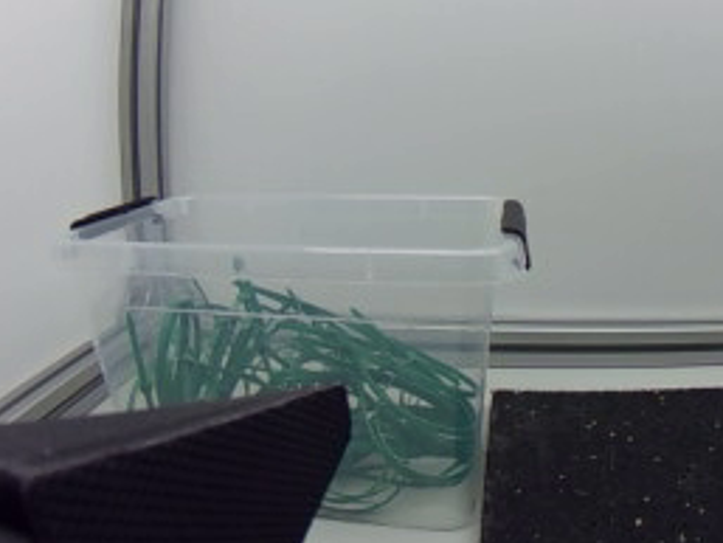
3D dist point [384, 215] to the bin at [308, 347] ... 0.17 m.
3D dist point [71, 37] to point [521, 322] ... 0.52 m.
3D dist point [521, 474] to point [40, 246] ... 0.44 m.
